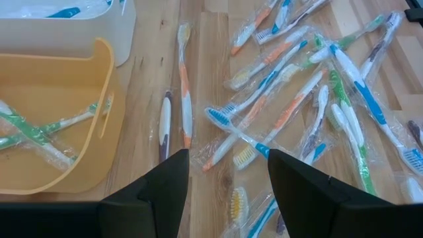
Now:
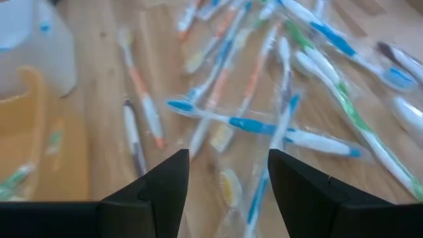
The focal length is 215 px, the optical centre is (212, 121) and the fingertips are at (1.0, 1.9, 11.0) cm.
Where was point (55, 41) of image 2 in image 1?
[124, 18]
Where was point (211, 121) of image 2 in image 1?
[239, 139]
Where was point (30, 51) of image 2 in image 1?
[105, 24]
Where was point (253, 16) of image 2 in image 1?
[304, 56]
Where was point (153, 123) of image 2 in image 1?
[186, 122]
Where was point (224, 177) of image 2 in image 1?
[236, 193]
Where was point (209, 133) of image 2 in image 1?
[233, 148]
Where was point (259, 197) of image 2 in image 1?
[263, 223]
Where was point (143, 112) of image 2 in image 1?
[180, 109]
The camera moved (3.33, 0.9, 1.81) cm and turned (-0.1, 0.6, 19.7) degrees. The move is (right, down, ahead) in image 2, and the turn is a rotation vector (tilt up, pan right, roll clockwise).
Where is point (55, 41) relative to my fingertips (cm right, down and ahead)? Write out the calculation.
Same point in image 1: (124, 18)
Lens distortion: small
Without the rotation = (124, 18) rotated by (0.1, -0.6, -19.7) degrees = (91, 53)
Parallax in x = 91 − 55 = 36 px
Pixels from centre = 91 − 212 = -121 px
Depth = (focal length × move right − pixels from centre × move ahead) / parallax = (215 × 3.33 − (-121) × 1.81) / 36 = (715.95 − (-219.01)) / 36 = 934.96 / 36 = 26.0 cm
Right of the camera ≈ -19.4 cm
Down from the camera ≈ -9.7 cm
Offset = (right, down, depth) − fingertips = (-19.4, -9.7, 26.0) − (1.0, 1.9, 11.0) = (-20.4, -11.6, 15.0) cm
Is that point where the fingertips would close? no
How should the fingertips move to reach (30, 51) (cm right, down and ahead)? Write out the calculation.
Same point in image 1: (105, 24)
Lens distortion: small
Without the rotation = (105, 24) rotated by (0.1, -0.6, -19.7) degrees = (75, 65)
Parallax in x = 75 − 30 = 45 px
Pixels from centre = 75 − 212 = -137 px
Depth = (focal length × move right − pixels from centre × move ahead) / parallax = (215 × 3.33 − (-137) × 1.81) / 45 = (715.95 − (-247.97)) / 45 = 963.92 / 45 = 21.4 cm
Right of the camera ≈ -18.4 cm
Down from the camera ≈ -7.1 cm
Offset = (right, down, depth) − fingertips = (-18.4, -7.1, 21.4) − (1.0, 1.9, 11.0) = (-19.4, -9.0, 10.4) cm
Is that point where the fingertips would close? no
